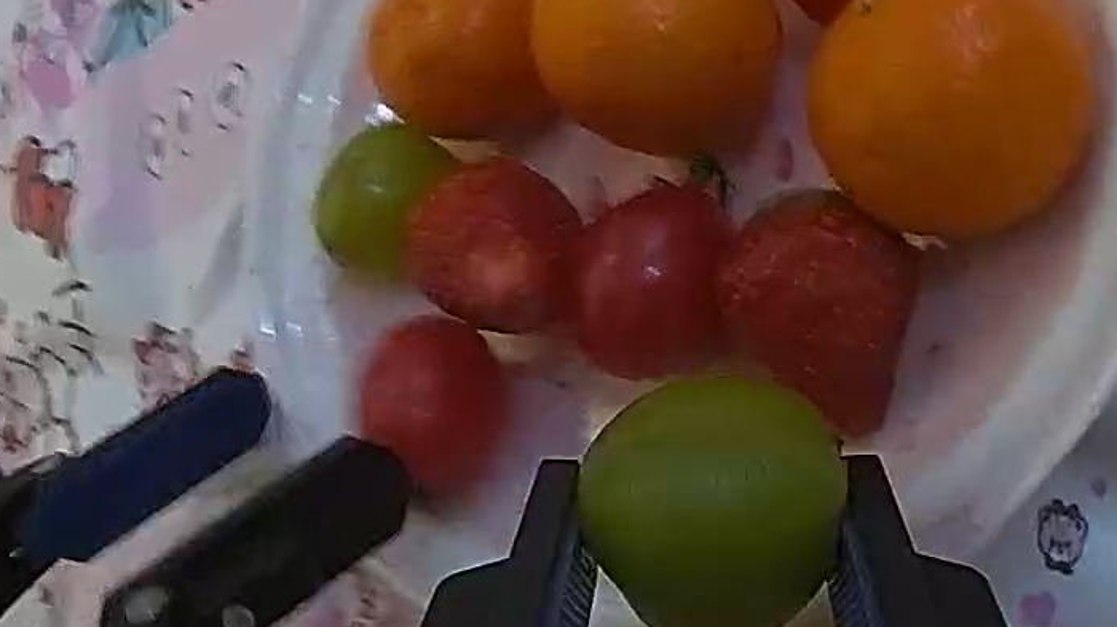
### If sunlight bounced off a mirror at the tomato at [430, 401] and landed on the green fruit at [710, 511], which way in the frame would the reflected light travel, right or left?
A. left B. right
B.

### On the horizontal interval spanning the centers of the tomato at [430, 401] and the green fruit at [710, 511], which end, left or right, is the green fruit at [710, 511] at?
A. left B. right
B.

